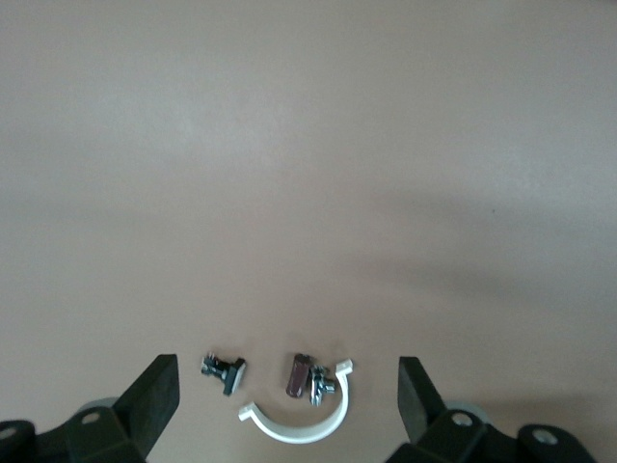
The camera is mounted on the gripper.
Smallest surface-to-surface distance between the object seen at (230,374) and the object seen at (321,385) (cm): 10.3 centimetres
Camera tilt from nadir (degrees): 11°
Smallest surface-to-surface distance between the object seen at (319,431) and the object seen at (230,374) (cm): 3.6 centimetres
